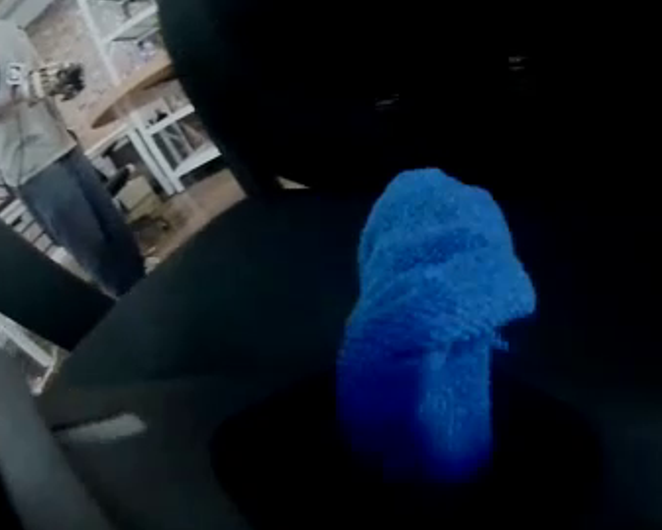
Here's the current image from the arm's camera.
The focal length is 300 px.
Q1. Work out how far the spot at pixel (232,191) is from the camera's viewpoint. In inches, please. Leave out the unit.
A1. 78.5

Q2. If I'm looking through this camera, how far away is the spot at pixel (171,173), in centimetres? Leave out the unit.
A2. 254.9

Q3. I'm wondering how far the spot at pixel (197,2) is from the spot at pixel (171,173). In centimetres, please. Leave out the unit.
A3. 281.8

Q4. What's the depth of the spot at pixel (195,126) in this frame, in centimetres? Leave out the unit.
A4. 273.3

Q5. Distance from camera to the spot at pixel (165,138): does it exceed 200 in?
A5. No

